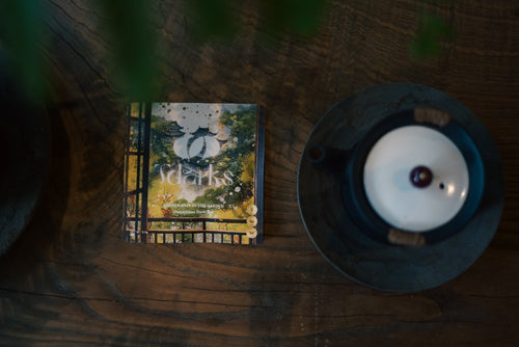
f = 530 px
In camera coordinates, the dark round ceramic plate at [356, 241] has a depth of 0.451 meters.
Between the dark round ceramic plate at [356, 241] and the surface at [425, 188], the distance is 0.095 meters.
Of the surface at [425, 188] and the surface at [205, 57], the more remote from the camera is the surface at [205, 57].
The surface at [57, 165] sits 0.501 meters from the camera.
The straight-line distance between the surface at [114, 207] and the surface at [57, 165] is 0.067 meters.
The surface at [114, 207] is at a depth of 0.498 meters.
